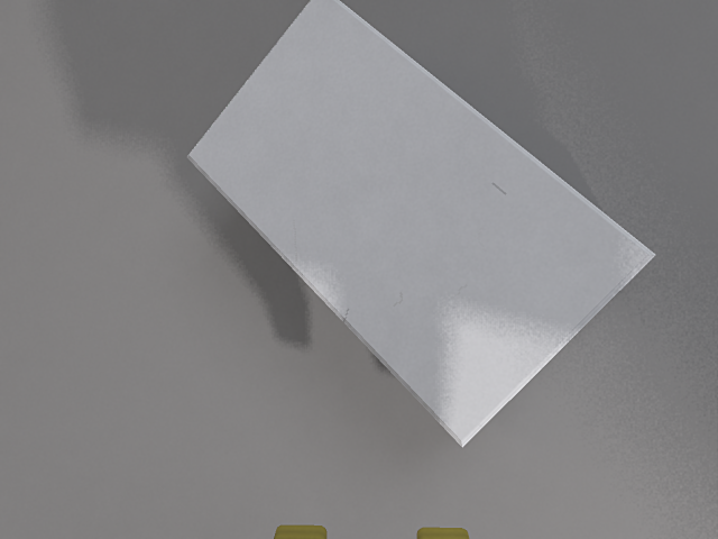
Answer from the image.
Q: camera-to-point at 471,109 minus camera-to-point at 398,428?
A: -0.032 m.
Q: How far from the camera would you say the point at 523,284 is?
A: 0.105 m.
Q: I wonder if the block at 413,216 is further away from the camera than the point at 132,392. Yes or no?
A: No.
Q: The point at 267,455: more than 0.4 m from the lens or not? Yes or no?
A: No.
